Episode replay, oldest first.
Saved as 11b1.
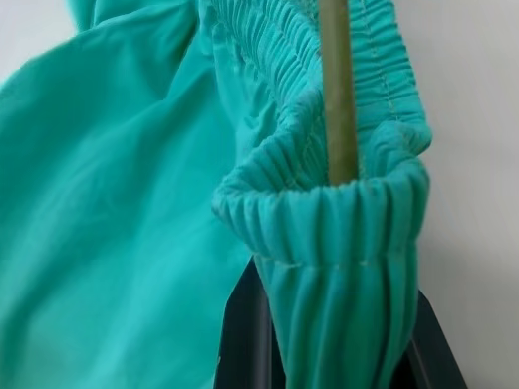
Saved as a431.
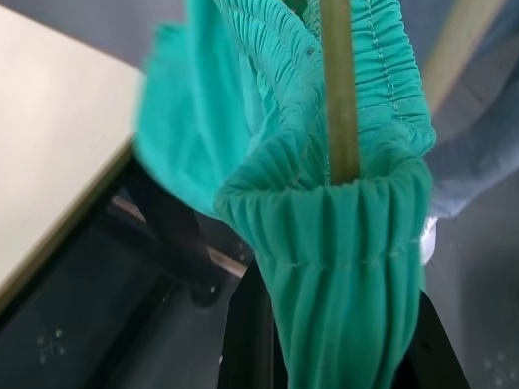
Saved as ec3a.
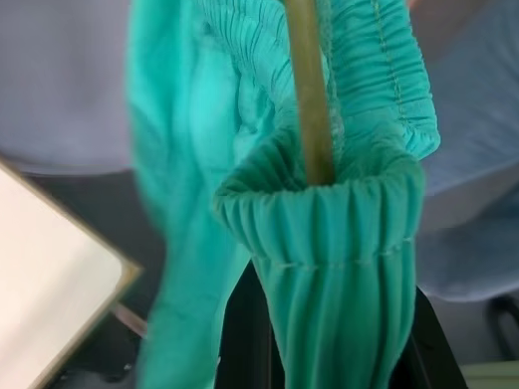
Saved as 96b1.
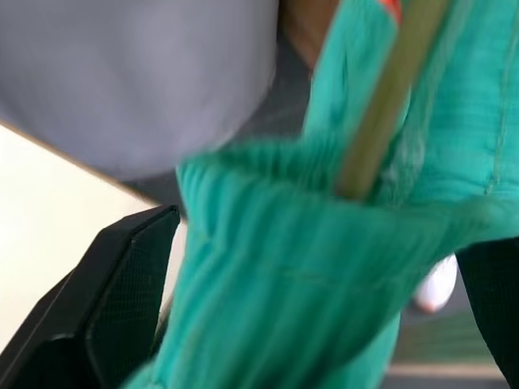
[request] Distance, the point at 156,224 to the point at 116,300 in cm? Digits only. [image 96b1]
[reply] 2.2
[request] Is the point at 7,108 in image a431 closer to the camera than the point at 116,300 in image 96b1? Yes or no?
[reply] No.
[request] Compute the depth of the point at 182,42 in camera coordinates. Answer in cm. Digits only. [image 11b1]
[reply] 16.5
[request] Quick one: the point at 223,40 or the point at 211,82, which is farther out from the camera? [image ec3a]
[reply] point at 211,82
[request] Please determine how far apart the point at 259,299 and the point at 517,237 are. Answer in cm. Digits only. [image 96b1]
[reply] 5.3
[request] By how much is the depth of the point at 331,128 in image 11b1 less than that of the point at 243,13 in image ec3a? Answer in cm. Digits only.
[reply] 4.5
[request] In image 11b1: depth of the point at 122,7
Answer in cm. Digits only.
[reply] 17.3
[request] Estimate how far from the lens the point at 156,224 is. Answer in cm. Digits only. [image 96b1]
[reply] 8.8
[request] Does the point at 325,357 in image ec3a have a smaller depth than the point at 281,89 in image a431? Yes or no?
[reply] Yes.
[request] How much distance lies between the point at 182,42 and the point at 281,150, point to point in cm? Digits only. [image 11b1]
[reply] 12.2
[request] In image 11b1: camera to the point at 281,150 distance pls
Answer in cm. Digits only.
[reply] 6.4
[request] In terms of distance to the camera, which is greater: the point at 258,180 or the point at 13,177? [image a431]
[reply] point at 13,177
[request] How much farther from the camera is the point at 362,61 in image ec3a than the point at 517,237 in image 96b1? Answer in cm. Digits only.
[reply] 2.5
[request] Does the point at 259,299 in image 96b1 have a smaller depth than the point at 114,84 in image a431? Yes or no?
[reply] Yes.
